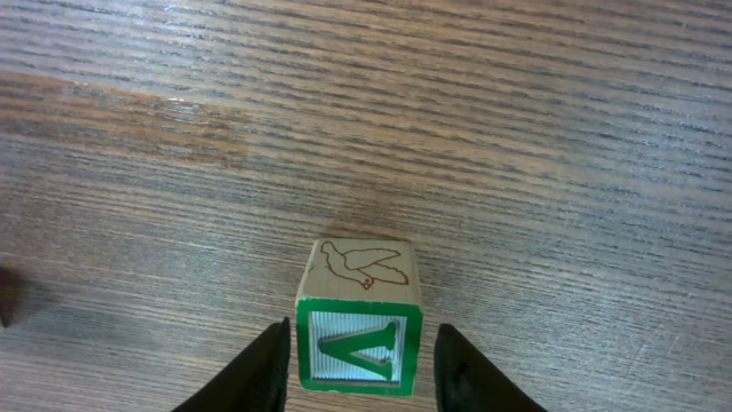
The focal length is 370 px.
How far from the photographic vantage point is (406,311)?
0.283ft

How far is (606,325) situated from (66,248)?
17.7cm

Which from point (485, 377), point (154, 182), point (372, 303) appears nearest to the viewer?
point (485, 377)

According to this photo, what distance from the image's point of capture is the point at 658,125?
95 millimetres

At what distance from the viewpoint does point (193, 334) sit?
130mm

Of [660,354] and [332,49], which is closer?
[332,49]

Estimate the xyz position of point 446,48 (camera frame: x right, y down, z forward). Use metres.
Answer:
(0.021, -0.038, 0.091)

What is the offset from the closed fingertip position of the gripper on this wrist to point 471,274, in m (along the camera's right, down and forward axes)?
(0.034, -0.013, 0.020)

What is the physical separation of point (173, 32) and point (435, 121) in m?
0.070

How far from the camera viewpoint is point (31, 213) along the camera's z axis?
4.53 inches

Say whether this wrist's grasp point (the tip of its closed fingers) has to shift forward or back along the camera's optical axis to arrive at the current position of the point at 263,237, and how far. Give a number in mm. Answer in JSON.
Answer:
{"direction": "forward", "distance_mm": 19}

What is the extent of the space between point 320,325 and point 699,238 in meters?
0.110

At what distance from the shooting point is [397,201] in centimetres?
10.7

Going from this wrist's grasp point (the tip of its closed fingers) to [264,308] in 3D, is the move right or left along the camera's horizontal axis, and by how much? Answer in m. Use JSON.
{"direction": "left", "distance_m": 0.033}

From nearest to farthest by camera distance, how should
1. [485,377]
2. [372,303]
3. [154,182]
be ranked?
1. [485,377]
2. [372,303]
3. [154,182]

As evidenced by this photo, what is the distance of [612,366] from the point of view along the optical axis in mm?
126

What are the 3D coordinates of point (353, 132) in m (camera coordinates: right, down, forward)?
(-0.002, -0.019, 0.100)

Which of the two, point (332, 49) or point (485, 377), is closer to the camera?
point (485, 377)

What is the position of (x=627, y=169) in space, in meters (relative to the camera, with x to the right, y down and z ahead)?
(0.072, -0.009, 0.099)

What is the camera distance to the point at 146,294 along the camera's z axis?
12.5cm

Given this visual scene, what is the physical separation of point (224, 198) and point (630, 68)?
11.3cm

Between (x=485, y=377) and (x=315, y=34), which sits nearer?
(x=485, y=377)

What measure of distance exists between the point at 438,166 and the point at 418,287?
1.32 inches

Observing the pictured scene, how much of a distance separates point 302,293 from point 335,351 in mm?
17

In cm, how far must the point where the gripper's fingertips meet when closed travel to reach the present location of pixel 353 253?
2.3

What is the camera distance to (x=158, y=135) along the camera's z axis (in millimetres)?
103

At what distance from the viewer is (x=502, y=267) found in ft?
0.371
